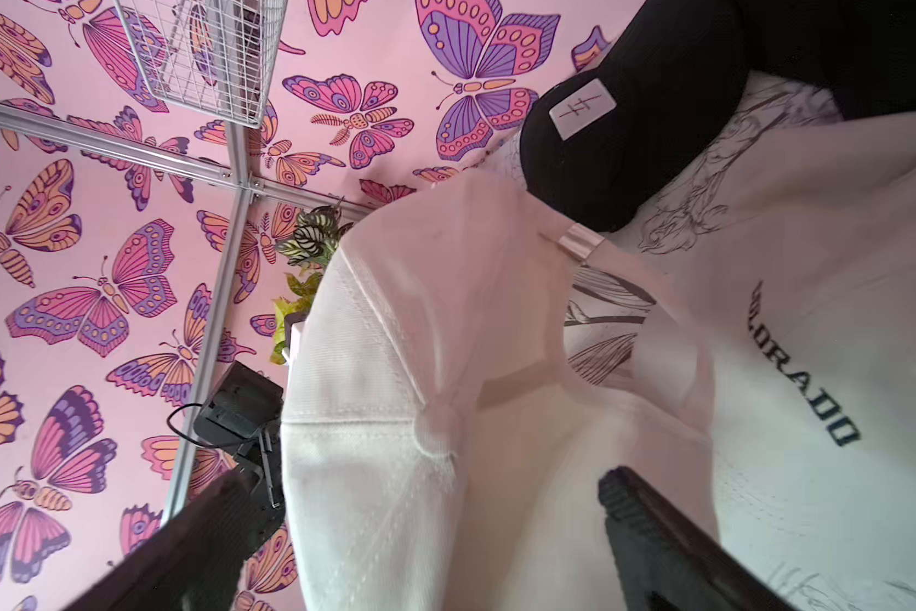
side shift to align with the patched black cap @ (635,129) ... 7 inches to the right
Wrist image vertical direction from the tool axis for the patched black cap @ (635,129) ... up
